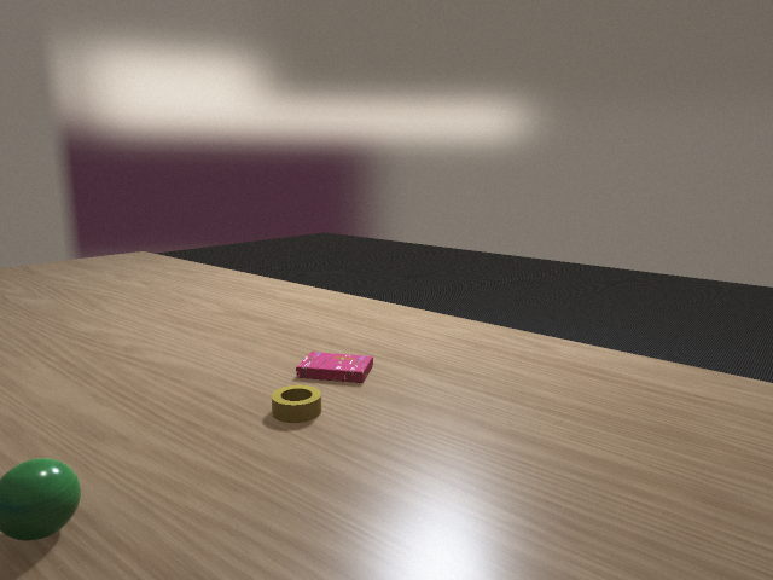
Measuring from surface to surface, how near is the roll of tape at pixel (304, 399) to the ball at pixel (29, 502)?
19 centimetres
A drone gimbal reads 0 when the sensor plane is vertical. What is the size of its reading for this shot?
13 deg
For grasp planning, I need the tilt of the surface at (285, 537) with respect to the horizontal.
0 deg
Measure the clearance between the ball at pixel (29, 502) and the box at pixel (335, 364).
29 centimetres
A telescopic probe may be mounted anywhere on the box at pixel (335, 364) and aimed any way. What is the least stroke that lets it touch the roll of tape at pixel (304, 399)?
6 centimetres
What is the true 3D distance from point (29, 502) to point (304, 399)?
27 centimetres
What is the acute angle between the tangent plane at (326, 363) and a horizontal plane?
1 deg
